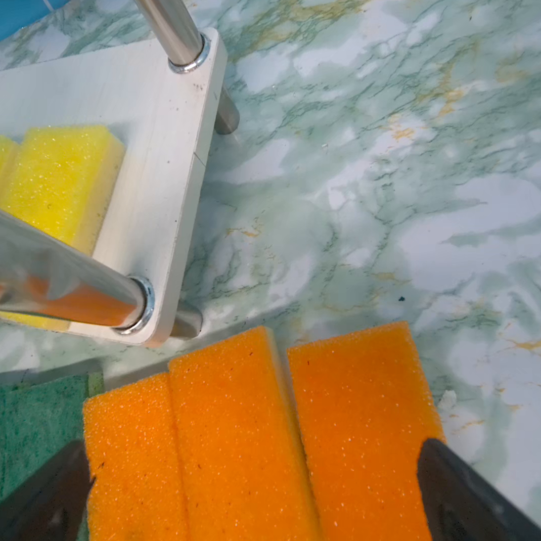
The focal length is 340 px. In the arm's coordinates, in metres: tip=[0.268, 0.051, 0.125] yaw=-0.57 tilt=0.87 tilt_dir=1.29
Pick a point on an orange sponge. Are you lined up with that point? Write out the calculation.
Orange sponge: at (253, 524)
Going straight down, the gripper lands at: (305, 427)
Offset right in the picture ≈ -0.030 m
Offset up in the picture ≈ -0.043 m
Picture right, in the arm's axes = (cos(yaw), sin(yaw)) = (cos(-0.57), sin(-0.57)) = (0.842, -0.540)
Picture up, in the arm's axes = (-sin(yaw), cos(yaw)) = (0.540, 0.842)
Move = offset right · picture right + offset up · picture up = -0.030 · (0.842, -0.540) + (-0.043) · (0.540, 0.842) = (-0.048, -0.020) m
Target = tip + move = (0.268, 0.051) + (-0.048, -0.020) = (0.220, 0.031) m
Distance to move = √((-0.048)² + (-0.020)²) = 0.052 m
Lined up (within 0.02 m)? 0.052 ≥ 0.02, so no
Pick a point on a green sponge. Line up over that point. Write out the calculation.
Green sponge: at (7, 425)
Going straight down, the gripper lands at: (305, 427)
Offset right in the picture ≈ -0.219 m
Offset up in the picture ≈ -0.003 m
Picture right, in the arm's axes = (cos(yaw), sin(yaw)) = (cos(-0.57), sin(-0.57)) = (0.842, -0.540)
Picture up, in the arm's axes = (-sin(yaw), cos(yaw)) = (0.540, 0.842)
Move = offset right · picture right + offset up · picture up = -0.219 · (0.842, -0.540) + (-0.003) · (0.540, 0.842) = (-0.186, 0.116) m
Target = tip + move = (0.268, 0.051) + (-0.186, 0.116) = (0.082, 0.167) m
Distance to move = √((-0.186)² + 0.116²) = 0.219 m
Lined up already (within 0.02 m)? 0.219 ≥ 0.02, so no
